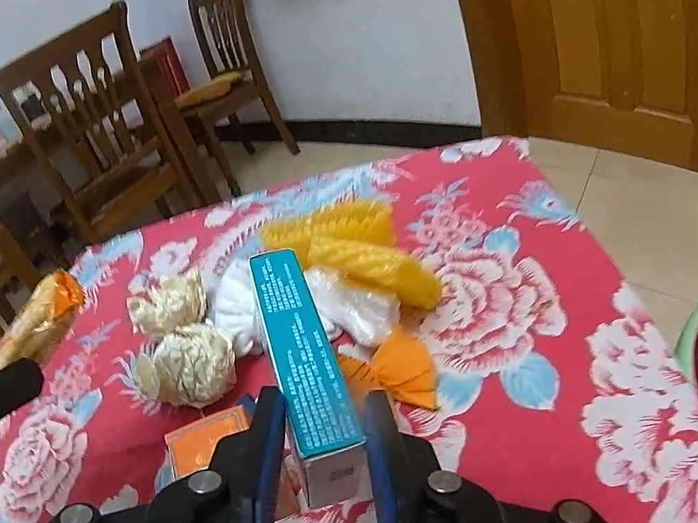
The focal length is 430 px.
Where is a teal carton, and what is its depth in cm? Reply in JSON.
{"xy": [325, 432], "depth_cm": 11.5}
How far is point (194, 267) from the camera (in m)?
0.411
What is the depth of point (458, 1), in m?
1.107
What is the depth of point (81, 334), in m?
0.390
